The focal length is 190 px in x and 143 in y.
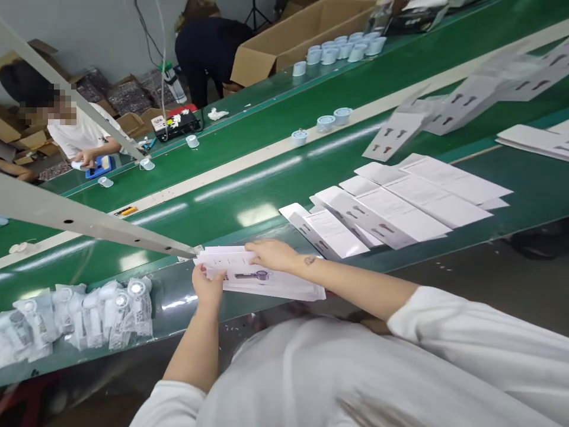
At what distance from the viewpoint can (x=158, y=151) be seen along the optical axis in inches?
32.67

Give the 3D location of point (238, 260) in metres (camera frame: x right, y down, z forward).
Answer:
(-0.112, 0.166, 0.501)

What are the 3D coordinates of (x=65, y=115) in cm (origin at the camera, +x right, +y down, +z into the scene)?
(-100.1, -65.9, 56.6)

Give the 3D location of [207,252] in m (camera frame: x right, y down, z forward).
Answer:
(-0.216, 0.159, 0.539)

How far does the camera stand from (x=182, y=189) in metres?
0.72

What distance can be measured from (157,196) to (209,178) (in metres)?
0.25

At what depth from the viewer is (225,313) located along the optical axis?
35.57 inches

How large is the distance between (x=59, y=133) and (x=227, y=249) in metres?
1.27

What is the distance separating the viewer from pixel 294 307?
1.11 m

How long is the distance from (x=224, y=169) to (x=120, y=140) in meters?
0.54

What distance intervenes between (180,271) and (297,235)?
0.42m

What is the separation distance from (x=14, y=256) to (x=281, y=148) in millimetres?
1455

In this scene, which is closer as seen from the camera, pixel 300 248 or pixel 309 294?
pixel 309 294

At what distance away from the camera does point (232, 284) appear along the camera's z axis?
1.767ft

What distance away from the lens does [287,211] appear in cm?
69.4

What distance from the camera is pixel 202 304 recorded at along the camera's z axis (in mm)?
373

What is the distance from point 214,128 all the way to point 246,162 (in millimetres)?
344

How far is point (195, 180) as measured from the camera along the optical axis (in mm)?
729

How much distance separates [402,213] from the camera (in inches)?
21.95
